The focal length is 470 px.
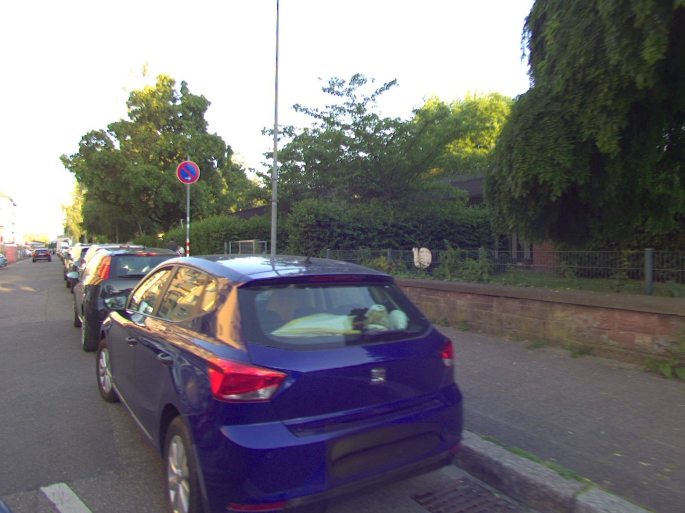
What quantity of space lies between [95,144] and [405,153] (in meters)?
24.2

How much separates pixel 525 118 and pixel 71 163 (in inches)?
1357

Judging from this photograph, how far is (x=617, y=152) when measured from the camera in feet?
20.8

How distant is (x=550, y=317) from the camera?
5.82 meters

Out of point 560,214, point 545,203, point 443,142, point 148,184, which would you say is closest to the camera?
point 545,203

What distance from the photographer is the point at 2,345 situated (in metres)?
7.04

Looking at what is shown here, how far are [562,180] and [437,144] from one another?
8.15 m

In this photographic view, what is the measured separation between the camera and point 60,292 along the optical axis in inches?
636

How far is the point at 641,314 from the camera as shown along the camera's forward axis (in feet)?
16.1

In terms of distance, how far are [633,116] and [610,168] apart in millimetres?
1528

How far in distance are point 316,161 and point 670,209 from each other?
28.8 feet

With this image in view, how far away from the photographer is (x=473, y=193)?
19425 mm

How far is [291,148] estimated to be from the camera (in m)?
15.7

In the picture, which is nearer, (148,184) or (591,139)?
(591,139)

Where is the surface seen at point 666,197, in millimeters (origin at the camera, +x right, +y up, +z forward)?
(6417, 1147, 9285)

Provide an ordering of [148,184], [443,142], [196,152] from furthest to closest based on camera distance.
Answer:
[196,152] → [148,184] → [443,142]

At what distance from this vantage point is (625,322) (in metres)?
5.03

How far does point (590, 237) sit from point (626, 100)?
573 cm

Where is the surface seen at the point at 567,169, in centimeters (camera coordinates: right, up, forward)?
(261, 98, 541)

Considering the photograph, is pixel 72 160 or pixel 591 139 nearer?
pixel 591 139

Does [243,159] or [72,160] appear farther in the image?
[243,159]

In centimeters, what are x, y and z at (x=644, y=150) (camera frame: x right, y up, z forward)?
(410, 140, 635)

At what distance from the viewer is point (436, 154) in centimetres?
1404
